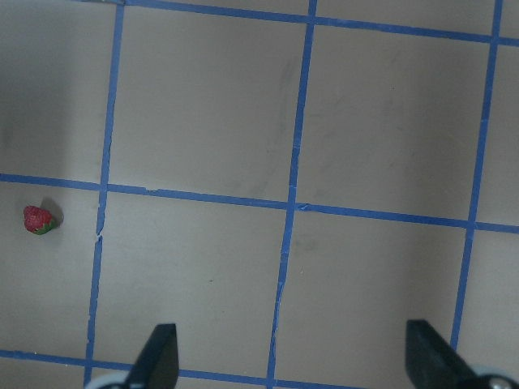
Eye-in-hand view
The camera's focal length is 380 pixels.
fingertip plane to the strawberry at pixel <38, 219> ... 29.7 cm
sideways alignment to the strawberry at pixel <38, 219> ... left 28.7 cm
